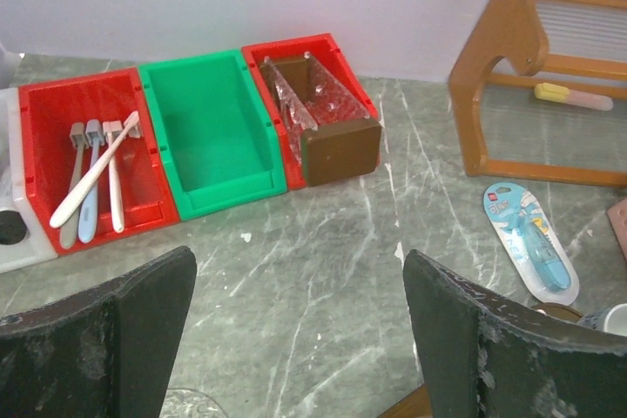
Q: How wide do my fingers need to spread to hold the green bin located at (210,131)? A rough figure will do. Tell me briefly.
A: Best guess: 0.12 m.
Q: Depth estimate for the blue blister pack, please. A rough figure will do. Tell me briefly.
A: That's 0.45 m.
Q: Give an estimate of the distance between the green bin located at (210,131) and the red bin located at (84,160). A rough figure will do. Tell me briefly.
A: My estimate is 0.15 m.
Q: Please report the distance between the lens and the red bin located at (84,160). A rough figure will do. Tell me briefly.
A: Estimated at 0.43 m.
